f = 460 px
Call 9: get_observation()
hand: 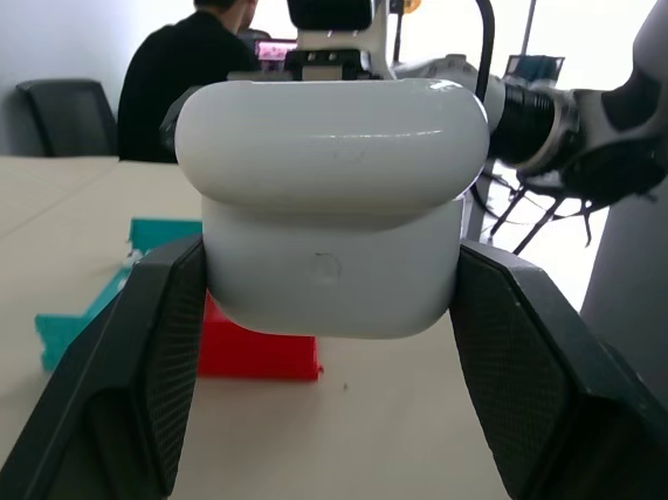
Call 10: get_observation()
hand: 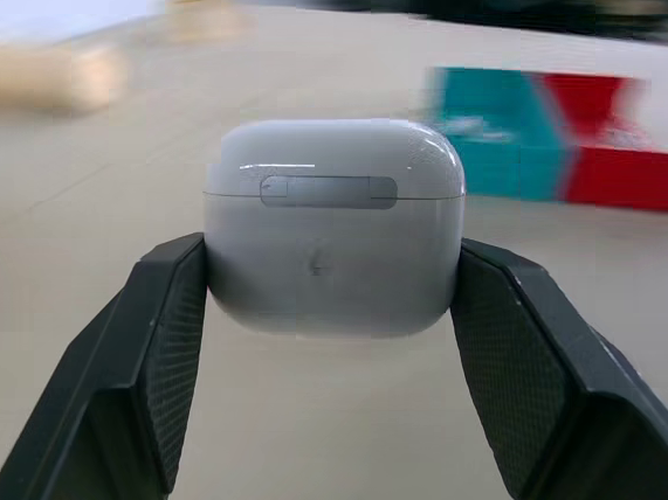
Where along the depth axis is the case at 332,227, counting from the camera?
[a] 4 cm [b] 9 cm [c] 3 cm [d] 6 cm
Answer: b
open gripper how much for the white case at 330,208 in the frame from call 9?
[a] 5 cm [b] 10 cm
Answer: a
